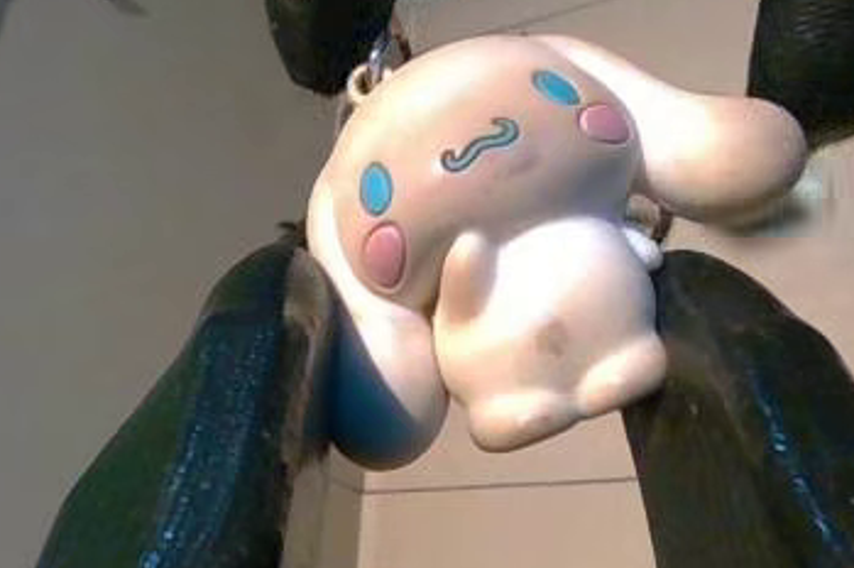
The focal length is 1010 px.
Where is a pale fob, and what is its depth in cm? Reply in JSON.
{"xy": [480, 253], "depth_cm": 9.0}
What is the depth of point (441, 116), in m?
0.094
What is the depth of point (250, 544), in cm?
6.1
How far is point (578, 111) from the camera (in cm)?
9.5
